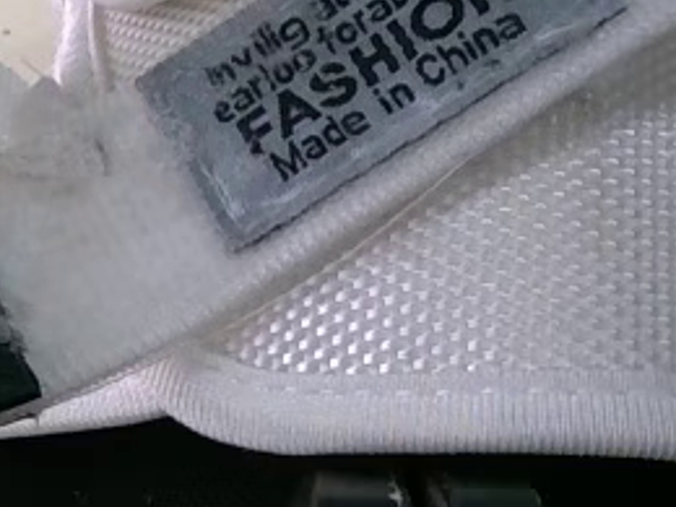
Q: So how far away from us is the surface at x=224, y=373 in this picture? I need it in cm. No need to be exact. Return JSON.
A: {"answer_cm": 8}
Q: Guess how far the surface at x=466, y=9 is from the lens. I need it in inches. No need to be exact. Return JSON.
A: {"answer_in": 3}
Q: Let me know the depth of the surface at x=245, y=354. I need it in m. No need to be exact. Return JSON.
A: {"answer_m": 0.08}
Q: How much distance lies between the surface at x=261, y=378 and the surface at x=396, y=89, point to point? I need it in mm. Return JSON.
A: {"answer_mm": 25}
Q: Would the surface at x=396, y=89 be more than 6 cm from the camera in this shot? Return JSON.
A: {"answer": true}
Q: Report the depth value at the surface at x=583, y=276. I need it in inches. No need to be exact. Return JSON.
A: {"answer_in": 3}
